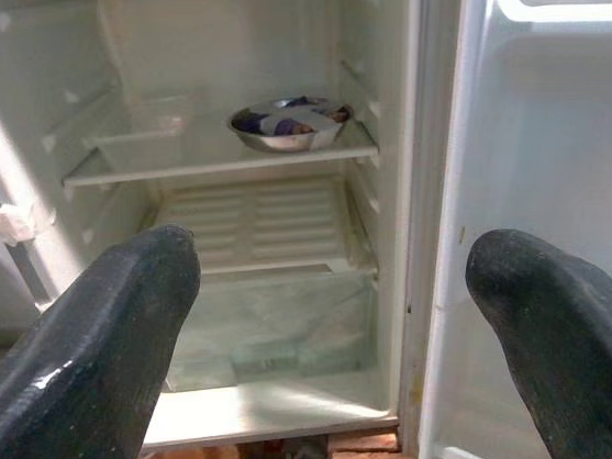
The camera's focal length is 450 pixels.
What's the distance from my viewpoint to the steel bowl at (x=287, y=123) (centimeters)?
53.9 centimeters
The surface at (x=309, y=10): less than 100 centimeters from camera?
yes
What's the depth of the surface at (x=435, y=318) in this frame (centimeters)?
38.4 centimeters
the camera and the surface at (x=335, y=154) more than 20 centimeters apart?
yes
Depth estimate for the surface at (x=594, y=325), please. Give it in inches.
2.5 inches
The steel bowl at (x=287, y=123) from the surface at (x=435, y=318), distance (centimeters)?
29.1 centimeters
